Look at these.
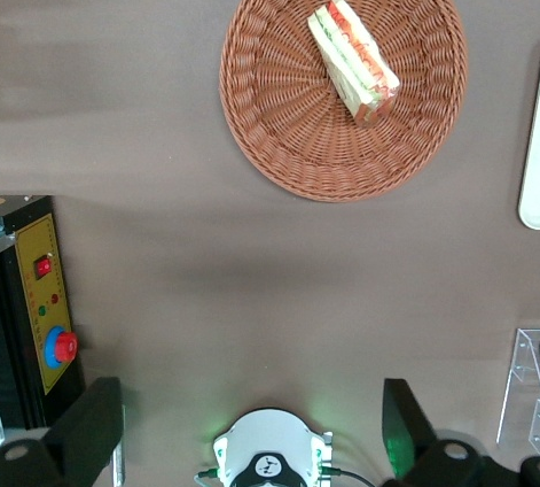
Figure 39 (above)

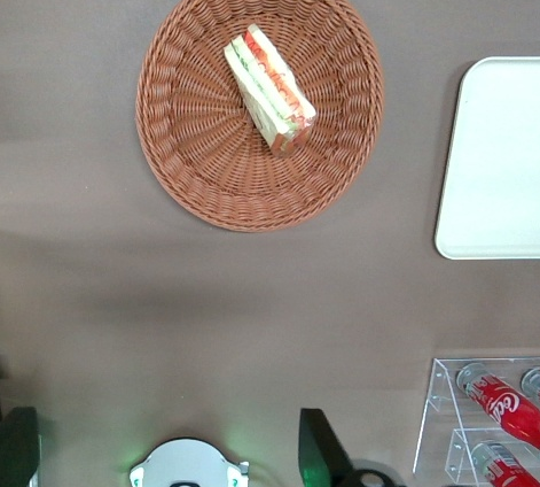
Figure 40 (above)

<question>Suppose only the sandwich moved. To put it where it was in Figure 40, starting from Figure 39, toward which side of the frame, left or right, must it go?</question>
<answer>left</answer>
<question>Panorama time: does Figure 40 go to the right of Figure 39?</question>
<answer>yes</answer>
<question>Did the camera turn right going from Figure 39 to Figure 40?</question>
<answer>yes</answer>
